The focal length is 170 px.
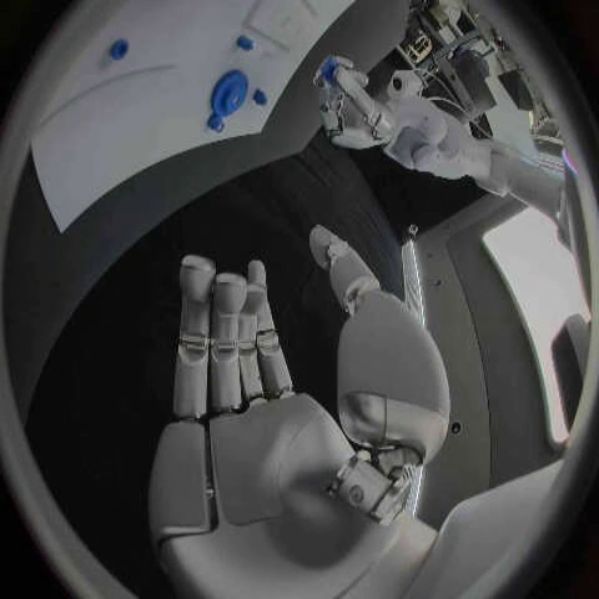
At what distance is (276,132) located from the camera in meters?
0.377

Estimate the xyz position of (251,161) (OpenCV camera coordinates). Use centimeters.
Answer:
(-12.0, -30.8, 40.2)

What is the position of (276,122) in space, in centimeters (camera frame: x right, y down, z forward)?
(-4.5, -35.5, 33.3)

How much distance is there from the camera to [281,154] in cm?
53.2

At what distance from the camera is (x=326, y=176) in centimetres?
152.1

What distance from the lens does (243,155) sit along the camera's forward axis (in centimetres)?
34.6

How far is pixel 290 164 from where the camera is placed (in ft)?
3.906

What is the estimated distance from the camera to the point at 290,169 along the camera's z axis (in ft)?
3.861

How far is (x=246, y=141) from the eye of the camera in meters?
0.305

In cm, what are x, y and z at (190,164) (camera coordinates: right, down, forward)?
(-17.5, -18.2, 21.5)

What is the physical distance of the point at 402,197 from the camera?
7.558 ft

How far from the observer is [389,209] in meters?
2.472

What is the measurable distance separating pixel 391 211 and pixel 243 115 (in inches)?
119.10

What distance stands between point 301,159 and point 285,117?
115.6 cm
